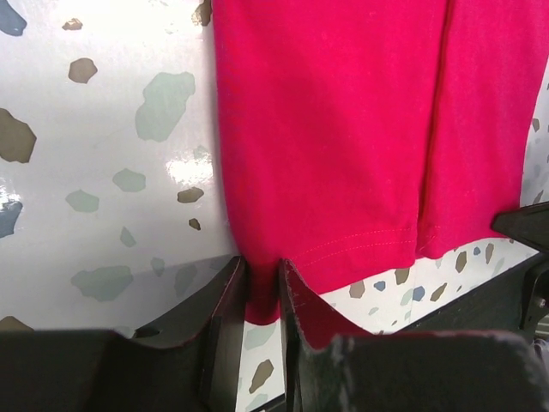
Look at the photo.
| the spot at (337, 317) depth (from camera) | 8.3 cm |
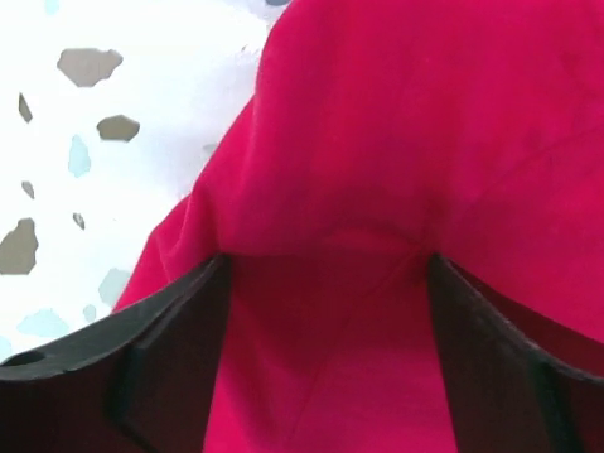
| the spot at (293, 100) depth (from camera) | 12.3 cm |
